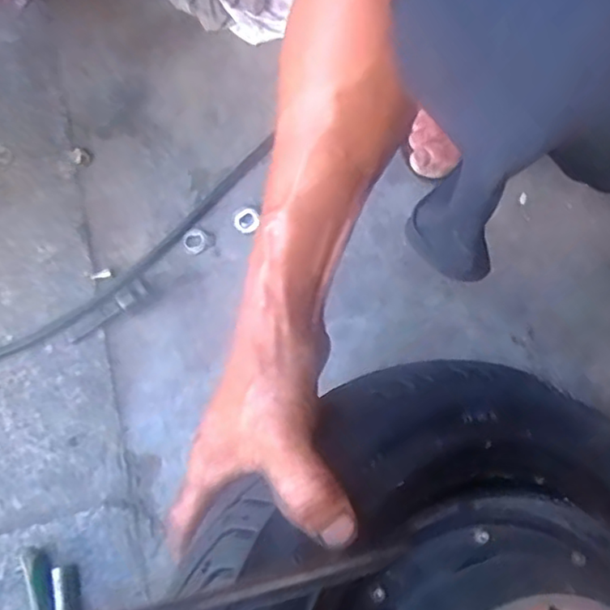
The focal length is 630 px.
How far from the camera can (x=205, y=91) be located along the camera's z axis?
0.587 m

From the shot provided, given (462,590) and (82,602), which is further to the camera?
(82,602)

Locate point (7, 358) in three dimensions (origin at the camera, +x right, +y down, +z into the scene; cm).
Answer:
(-23.9, 4.3, 54.9)

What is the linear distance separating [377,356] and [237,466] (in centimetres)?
24.3

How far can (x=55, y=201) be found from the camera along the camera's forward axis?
0.576 m

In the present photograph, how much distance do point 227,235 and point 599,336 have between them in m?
0.325

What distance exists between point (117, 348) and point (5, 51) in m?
0.300

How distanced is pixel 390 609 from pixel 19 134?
1.649 feet

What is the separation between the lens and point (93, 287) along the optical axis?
553mm

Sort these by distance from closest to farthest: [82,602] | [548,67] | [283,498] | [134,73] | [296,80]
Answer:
[548,67], [283,498], [296,80], [82,602], [134,73]

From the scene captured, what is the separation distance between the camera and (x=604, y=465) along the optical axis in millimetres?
396

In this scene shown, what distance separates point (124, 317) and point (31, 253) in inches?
4.16

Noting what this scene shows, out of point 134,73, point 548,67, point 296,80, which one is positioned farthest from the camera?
point 134,73

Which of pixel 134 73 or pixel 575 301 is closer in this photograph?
pixel 575 301

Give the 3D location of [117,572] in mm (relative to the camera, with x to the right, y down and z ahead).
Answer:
(-140, 203, 506)

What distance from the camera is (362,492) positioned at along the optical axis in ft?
0.997

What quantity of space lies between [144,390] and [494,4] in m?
0.408

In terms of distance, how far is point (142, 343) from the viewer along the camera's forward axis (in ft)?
1.795

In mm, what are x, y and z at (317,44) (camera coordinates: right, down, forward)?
(7, -129, 313)

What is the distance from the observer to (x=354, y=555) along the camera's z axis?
0.295 meters

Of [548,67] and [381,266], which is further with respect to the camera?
[381,266]

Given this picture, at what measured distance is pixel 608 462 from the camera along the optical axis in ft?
1.303

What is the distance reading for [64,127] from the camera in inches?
23.27
